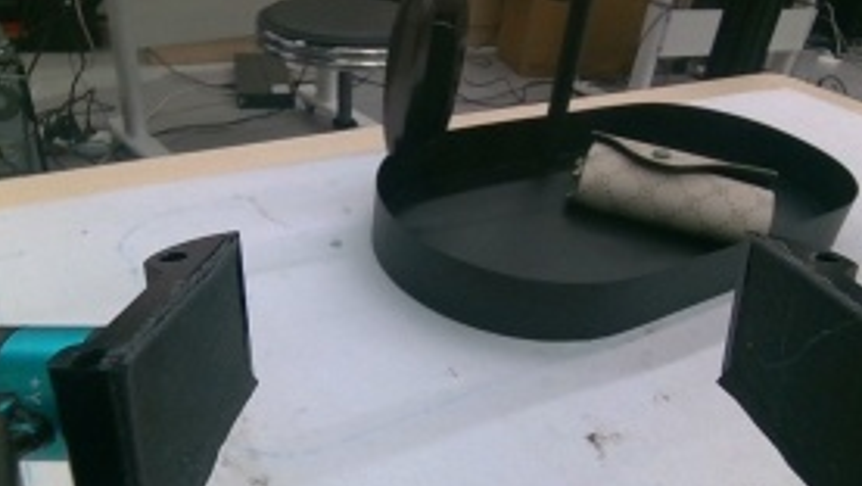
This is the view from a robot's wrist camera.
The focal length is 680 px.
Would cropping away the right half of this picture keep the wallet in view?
no

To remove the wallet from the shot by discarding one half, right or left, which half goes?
right

